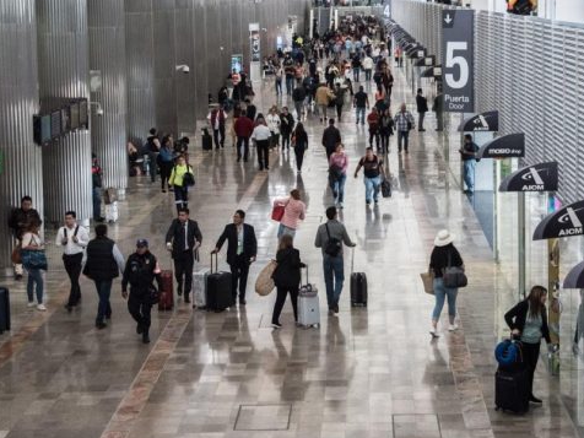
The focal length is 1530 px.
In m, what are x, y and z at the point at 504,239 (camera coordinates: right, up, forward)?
(3.19, -0.31, 22.93)

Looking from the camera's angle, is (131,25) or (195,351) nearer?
(195,351)

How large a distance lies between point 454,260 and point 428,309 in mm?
2023

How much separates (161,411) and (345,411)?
6.49 ft

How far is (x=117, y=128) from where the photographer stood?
114 ft

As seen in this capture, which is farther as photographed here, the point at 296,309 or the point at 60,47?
the point at 60,47

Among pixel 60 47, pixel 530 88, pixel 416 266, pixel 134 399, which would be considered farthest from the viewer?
pixel 60 47

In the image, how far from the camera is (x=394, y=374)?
1783cm

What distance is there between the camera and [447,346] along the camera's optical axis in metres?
19.2

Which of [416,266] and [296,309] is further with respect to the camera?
[416,266]

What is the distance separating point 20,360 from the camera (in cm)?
1895

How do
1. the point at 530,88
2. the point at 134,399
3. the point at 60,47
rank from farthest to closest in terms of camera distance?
the point at 60,47
the point at 530,88
the point at 134,399

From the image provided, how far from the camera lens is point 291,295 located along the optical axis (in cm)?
2050

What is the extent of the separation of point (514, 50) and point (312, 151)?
2089 centimetres

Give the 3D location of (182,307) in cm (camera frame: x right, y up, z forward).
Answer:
(-158, -127, 2200)

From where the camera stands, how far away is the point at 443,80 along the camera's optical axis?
1080 inches

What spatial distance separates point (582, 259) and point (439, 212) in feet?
50.2

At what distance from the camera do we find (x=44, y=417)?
53.2 feet

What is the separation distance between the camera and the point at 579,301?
1520 cm

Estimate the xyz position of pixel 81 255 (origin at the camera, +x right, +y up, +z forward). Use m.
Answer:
(-3.04, -0.53, 22.09)

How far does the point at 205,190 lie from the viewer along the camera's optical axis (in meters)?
34.8

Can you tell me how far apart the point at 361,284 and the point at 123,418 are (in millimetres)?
6244

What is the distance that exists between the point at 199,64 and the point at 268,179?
53.7 ft
